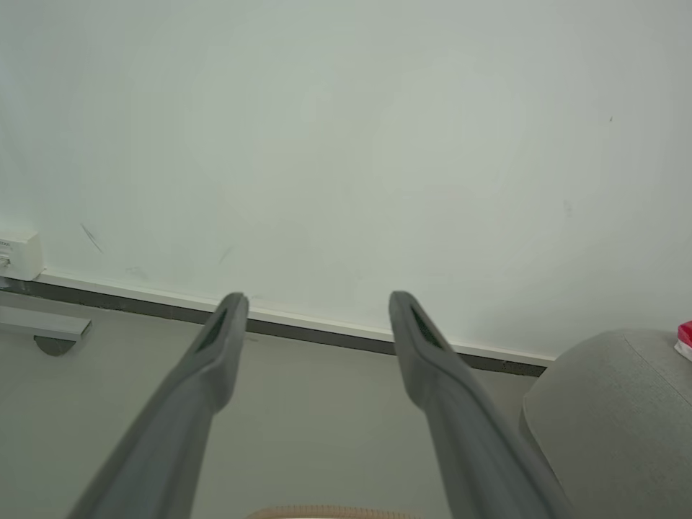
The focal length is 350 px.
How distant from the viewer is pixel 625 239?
764 millimetres

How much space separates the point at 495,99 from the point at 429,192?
178mm

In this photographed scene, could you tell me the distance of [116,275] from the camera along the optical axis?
2.253 feet

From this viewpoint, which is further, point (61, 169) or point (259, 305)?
point (259, 305)

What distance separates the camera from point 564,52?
0.580 m

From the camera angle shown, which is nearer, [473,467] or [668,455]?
[473,467]

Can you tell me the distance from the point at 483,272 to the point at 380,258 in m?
0.226

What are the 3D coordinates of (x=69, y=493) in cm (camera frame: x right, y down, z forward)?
(-37.9, 32.3, 41.7)

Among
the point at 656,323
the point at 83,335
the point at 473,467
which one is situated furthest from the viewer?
the point at 656,323

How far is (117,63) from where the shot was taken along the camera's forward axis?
1.672ft

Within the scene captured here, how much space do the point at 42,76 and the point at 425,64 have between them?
0.604 m

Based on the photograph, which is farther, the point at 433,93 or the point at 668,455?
the point at 433,93

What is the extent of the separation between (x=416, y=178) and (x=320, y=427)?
49.2cm

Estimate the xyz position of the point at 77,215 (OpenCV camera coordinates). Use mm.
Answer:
(-510, -86, 615)

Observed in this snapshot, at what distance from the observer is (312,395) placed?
0.696 m

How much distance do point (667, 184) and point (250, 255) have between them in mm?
818

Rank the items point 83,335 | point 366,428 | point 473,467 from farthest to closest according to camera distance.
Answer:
point 366,428 > point 83,335 > point 473,467

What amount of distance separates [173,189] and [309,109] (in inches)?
11.08

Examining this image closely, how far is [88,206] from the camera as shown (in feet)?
2.000

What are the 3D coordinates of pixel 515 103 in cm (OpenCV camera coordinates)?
(27.6, -25.6, 60.9)

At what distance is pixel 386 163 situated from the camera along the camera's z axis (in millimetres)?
636

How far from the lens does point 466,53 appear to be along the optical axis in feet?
1.853

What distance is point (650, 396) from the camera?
0.485 meters
